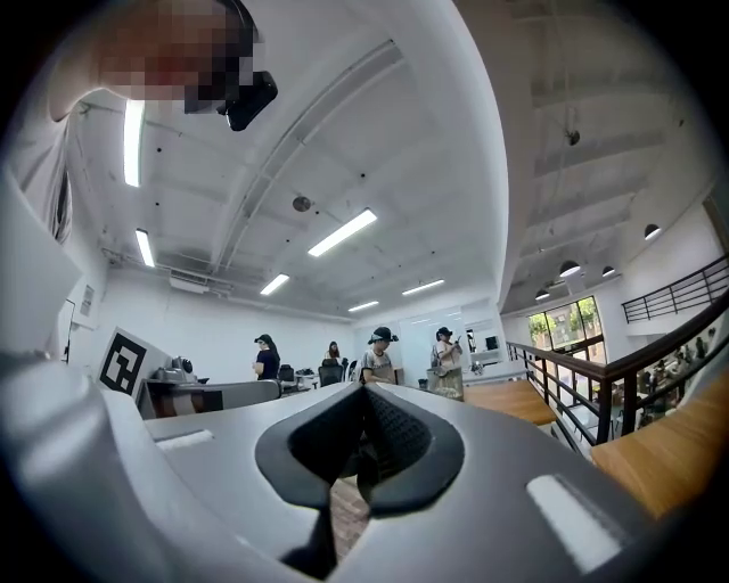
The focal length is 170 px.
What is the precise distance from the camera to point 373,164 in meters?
2.039

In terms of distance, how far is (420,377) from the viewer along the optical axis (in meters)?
4.921

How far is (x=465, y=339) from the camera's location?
14.620 feet

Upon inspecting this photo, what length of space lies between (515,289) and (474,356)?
2.946 m

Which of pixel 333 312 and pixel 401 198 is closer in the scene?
pixel 401 198

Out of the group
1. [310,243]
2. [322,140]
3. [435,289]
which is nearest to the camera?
[322,140]

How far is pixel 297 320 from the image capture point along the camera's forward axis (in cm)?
544.1

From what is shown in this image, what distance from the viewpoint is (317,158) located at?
73.03 inches

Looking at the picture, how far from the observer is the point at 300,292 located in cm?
528.5

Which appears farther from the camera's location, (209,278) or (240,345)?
(240,345)

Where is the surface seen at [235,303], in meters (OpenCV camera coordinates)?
(-3.637, 0.240, 4.190)

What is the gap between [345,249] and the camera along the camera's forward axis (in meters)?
3.912

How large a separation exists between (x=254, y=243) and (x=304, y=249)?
3.599 feet

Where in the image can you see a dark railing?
(604,387)

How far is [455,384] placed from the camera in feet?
4.123

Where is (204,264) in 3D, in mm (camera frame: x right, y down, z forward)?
(-3937, -746, 3308)

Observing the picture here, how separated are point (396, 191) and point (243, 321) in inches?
193.76

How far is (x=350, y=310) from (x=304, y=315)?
62.54 inches
